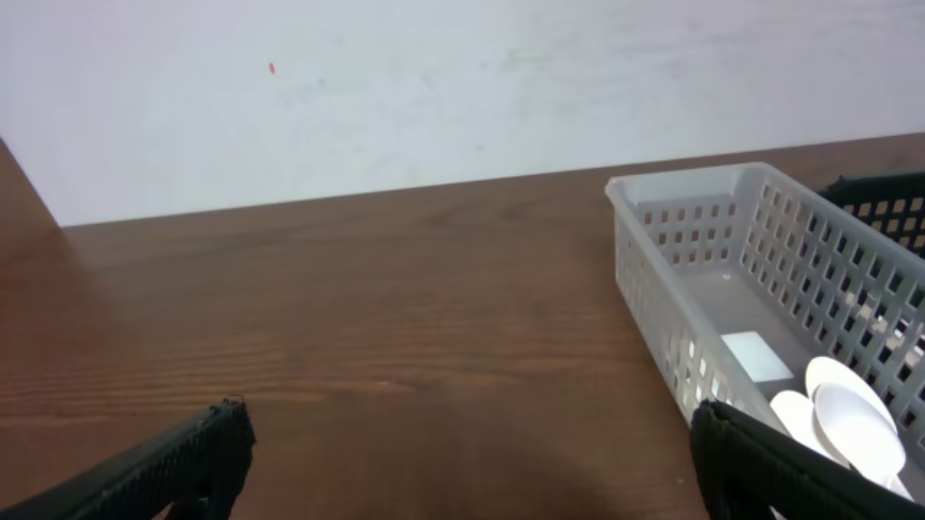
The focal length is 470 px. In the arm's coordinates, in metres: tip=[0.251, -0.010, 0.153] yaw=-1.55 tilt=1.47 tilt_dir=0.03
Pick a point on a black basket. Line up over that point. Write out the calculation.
Black basket: pixel (882, 200)
Going straight down, the gripper lands: below the picture
Error right in the picture: about 0.293 m
Error up in the picture: about 0.246 m
Picture right, in the arm's axes = (cos(yaw), sin(yaw)) = (cos(-1.55), sin(-1.55)) = (0.021, -1.000)
Picture up, in the arm's axes = (-sin(yaw), cos(yaw)) = (1.000, 0.021)
Move = error right * picture right + error up * picture up = 0.293 * (0.021, -1.000) + 0.246 * (1.000, 0.021) = (0.252, -0.288) m
Target = tip + move = (0.251, -0.010) + (0.252, -0.288) = (0.503, -0.298) m
Length of the move = sqrt(0.252^2 + (-0.288)^2) = 0.383 m
Lined up before the move (within 0.02 m)? 0.383 >= 0.02, so no
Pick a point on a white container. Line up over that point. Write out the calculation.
White container: pixel (746, 259)
Going straight down, the gripper lands: below the picture
Error right in the picture: about 0.216 m
Error up in the picture: about 0.262 m
Picture right, in the arm's axes = (cos(yaw), sin(yaw)) = (cos(-1.55), sin(-1.55)) = (0.021, -1.000)
Picture up, in the arm's axes = (-sin(yaw), cos(yaw)) = (1.000, 0.021)
Move = error right * picture right + error up * picture up = 0.216 * (0.021, -1.000) + 0.262 * (1.000, 0.021) = (0.267, -0.210) m
Target = tip + move = (0.251, -0.010) + (0.267, -0.210) = (0.518, -0.220) m
Length of the move = sqrt(0.267^2 + (-0.210)^2) = 0.340 m
Lined up before the move (within 0.02 m)? 0.340 >= 0.02, so no
